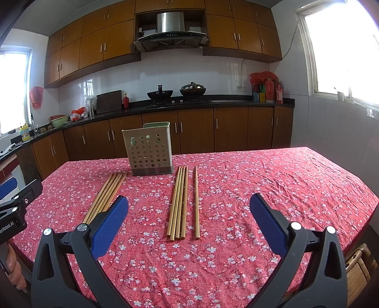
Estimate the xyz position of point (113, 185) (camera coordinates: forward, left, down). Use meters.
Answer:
(0.365, 0.212, 0.088)

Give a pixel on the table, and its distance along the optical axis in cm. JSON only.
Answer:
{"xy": [272, 185], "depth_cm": 33.0}

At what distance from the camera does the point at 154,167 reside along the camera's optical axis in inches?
16.36

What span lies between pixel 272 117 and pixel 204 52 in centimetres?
125.7

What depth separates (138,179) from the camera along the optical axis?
1.316 ft

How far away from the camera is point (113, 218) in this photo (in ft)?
0.282

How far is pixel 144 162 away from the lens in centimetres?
40.8

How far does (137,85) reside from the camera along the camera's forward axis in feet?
5.903

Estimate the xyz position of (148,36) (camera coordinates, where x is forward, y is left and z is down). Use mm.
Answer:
(1200, 448, -1314)

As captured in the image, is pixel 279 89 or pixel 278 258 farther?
pixel 279 89

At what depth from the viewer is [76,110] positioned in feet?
5.501

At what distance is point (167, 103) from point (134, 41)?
93.0 centimetres

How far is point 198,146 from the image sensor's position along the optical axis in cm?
161.6

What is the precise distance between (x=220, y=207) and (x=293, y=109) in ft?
6.545

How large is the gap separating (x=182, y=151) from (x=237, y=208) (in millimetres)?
1363

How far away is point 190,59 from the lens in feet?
5.726

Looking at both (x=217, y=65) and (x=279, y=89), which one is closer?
(x=279, y=89)

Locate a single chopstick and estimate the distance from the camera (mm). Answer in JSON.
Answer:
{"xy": [197, 201], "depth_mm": 300}

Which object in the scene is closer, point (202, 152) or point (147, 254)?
point (147, 254)
